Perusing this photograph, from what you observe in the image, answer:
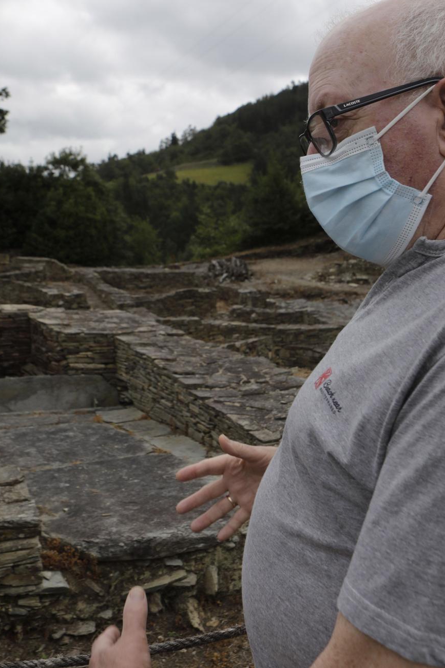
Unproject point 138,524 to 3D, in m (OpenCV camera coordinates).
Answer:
(-0.49, 1.09, 3.78)

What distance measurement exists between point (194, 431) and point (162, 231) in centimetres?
5231

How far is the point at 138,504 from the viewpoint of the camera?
406 cm

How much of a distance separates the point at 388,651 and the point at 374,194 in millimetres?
749

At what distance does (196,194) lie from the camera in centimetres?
5927

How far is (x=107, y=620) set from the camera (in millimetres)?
3495

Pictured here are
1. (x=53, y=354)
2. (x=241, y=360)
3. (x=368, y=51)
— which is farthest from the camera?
(x=53, y=354)

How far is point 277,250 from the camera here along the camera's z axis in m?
25.2

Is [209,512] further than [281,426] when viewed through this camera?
No

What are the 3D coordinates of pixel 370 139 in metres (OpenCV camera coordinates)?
(0.27, -0.36, 1.15)

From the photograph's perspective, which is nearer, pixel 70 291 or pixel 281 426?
pixel 281 426

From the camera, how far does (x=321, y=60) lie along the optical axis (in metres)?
1.19

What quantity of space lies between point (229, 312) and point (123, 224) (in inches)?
737

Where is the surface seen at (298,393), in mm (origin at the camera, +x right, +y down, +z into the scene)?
(152, 116, 1295)

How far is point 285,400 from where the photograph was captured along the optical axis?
5.22 m

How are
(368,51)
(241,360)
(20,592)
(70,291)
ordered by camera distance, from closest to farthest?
(368,51), (20,592), (241,360), (70,291)

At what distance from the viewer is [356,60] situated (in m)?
1.11

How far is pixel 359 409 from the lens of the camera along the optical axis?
979 millimetres

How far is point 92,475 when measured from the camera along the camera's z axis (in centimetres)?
450

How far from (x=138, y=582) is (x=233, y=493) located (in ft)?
6.72

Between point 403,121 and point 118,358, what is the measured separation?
6.40 metres

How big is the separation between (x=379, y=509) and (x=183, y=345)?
611 cm

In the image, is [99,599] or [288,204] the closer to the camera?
[99,599]
